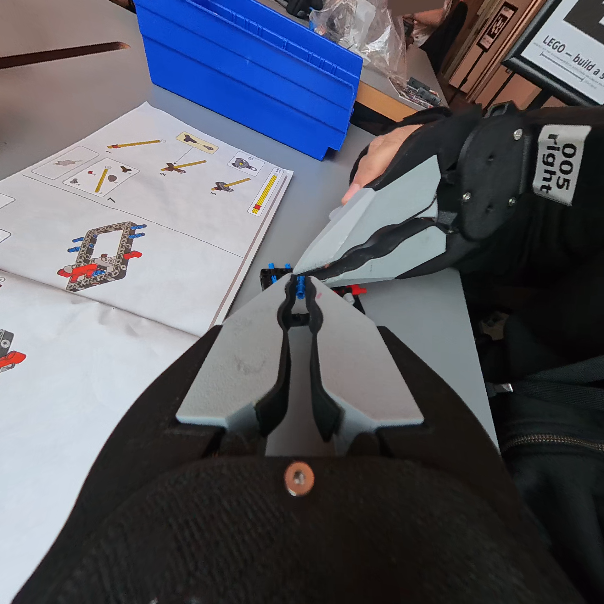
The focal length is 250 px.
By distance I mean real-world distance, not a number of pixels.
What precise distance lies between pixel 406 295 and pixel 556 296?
0.524ft

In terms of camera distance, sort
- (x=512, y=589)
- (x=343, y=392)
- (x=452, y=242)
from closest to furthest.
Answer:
(x=512, y=589)
(x=343, y=392)
(x=452, y=242)

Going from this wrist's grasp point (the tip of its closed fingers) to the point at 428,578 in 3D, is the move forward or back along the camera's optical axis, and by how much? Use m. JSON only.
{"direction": "back", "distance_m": 0.113}

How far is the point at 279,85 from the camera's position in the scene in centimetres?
32.3

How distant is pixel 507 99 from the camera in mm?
3960

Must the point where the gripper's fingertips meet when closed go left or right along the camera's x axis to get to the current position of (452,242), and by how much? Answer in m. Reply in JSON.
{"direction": "right", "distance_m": 0.103}

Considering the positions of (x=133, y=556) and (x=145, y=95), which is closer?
(x=133, y=556)

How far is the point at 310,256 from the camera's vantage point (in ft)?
0.49

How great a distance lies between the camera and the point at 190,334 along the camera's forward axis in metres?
0.17

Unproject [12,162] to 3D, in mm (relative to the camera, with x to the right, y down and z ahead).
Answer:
(-238, -114, 208)

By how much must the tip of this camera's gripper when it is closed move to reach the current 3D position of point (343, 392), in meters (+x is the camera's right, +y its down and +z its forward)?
(0.012, 0.040, -0.081)

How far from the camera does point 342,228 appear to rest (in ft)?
0.47

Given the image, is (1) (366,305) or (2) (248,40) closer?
(1) (366,305)

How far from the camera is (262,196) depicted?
287 mm

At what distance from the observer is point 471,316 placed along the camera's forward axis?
0.45 m

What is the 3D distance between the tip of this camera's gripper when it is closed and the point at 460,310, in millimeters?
237

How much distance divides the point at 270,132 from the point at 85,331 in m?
0.36

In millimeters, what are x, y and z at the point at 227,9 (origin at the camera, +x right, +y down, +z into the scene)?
(-122, -481, 417)

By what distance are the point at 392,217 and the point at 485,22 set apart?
570.8cm

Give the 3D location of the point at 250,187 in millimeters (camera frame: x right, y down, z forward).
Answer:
(-58, -131, 290)

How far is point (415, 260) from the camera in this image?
0.555 feet

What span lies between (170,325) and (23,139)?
0.758 feet

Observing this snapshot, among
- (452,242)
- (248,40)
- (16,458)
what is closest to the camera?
(16,458)

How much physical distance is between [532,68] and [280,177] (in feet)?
2.15

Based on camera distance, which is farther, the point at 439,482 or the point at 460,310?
the point at 460,310

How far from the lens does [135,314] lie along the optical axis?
16.7 centimetres
